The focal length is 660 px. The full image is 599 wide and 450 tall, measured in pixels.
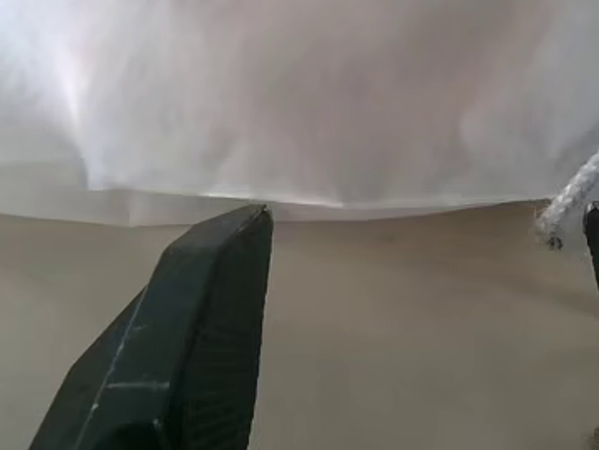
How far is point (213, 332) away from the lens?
71 millimetres

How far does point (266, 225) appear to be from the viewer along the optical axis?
0.311ft

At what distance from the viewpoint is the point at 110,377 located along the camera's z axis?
66 mm

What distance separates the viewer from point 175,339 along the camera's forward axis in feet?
0.219

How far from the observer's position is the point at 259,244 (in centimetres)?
9.3

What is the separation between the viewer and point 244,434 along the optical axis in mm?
84
